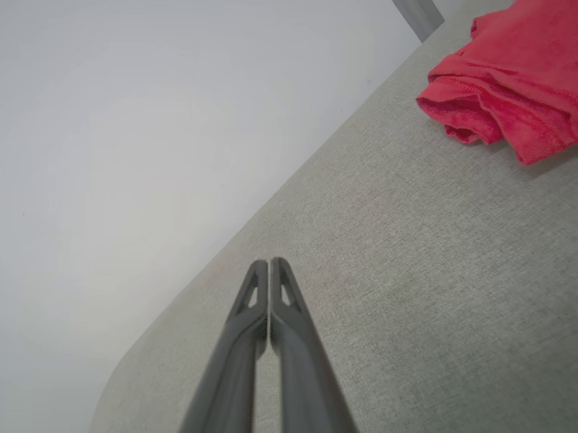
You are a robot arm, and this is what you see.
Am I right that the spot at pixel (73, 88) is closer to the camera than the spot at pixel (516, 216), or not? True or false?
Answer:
False
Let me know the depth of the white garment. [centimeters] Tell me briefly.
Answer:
I don't see a white garment.
